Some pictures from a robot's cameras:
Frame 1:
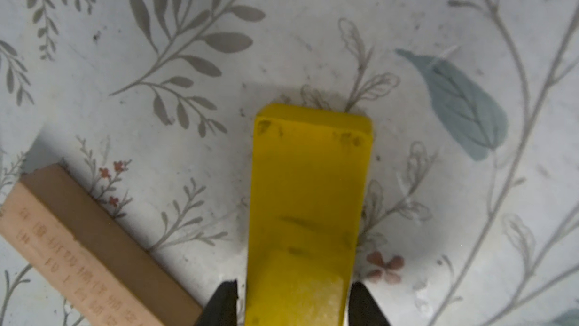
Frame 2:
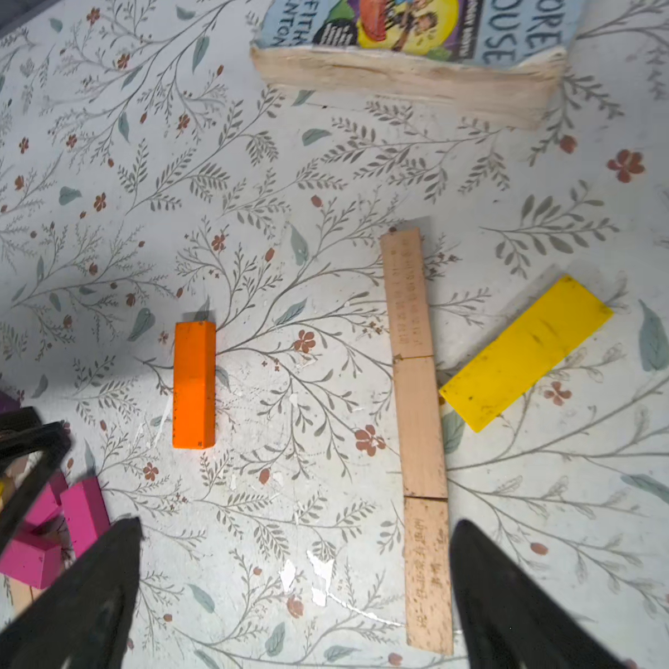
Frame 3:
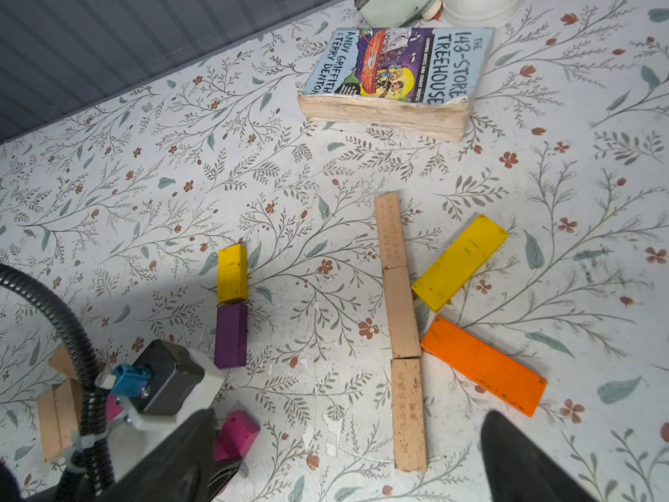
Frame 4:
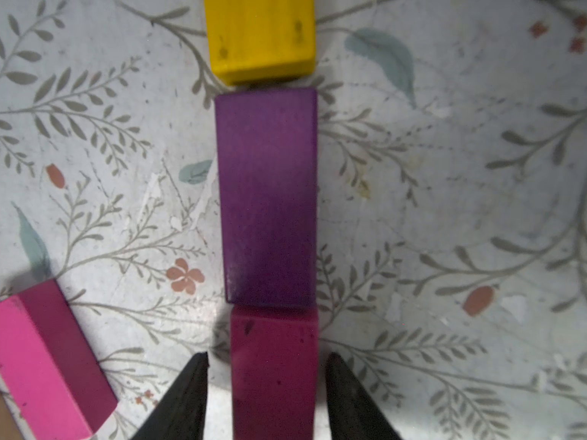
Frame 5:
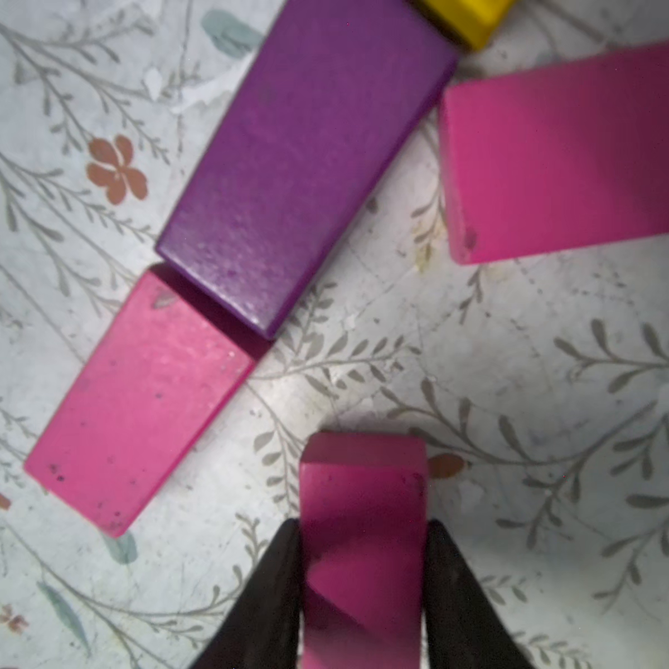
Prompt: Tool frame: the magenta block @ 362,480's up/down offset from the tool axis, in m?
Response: Up by 0.026 m.

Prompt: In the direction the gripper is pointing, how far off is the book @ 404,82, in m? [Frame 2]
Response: 0.210 m.

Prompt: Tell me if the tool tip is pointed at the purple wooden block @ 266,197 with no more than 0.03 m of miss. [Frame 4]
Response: No.

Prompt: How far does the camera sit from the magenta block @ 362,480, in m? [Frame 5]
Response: 0.079 m.

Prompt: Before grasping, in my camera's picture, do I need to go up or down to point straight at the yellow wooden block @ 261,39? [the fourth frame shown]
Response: Up.

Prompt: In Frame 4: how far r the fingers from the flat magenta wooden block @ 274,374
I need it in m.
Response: 0.015 m.

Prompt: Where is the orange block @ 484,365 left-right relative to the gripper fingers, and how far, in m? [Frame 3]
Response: Right by 0.106 m.

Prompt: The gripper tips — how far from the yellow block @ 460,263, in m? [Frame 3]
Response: 0.200 m.

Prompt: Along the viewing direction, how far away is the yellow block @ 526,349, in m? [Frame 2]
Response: 0.205 m.

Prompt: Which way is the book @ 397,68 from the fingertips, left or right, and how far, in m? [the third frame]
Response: Right by 0.051 m.

